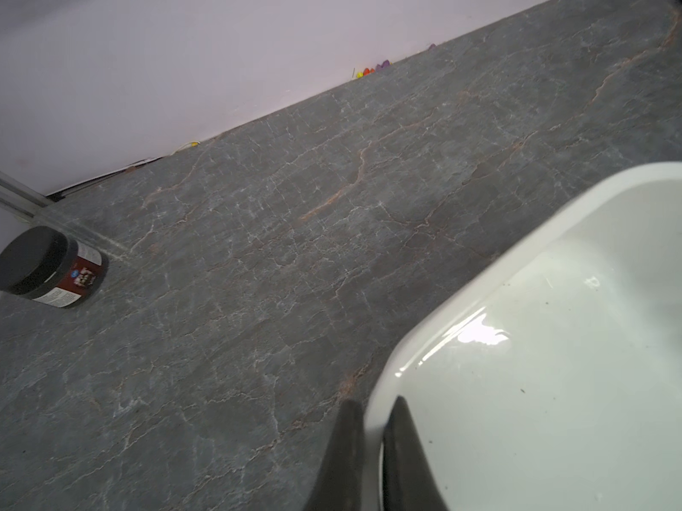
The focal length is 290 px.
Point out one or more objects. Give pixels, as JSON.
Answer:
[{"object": "storage box", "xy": [484, 292]}]

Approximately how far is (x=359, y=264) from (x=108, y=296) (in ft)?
0.940

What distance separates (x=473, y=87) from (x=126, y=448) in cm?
48.1

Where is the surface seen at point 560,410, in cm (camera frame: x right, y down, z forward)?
(10.9, 7.2, 13.4)

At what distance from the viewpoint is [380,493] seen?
0.061 m

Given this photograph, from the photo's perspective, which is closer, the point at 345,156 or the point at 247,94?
the point at 345,156

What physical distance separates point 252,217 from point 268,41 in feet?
0.714

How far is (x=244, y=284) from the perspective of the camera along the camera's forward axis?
0.296 metres

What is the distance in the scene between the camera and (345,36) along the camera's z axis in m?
0.381

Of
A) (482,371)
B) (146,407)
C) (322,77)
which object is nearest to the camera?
(482,371)

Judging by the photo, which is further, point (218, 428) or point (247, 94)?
point (247, 94)

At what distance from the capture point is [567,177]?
0.243m

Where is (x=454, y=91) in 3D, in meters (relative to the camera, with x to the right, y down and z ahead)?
(0.137, -0.184, 0.331)

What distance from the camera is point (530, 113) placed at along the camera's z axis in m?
0.286

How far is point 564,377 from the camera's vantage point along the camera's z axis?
5.28 inches

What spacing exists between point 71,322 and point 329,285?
29.6 centimetres

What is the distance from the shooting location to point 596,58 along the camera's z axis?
29.3 cm

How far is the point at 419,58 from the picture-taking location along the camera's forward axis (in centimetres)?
37.6
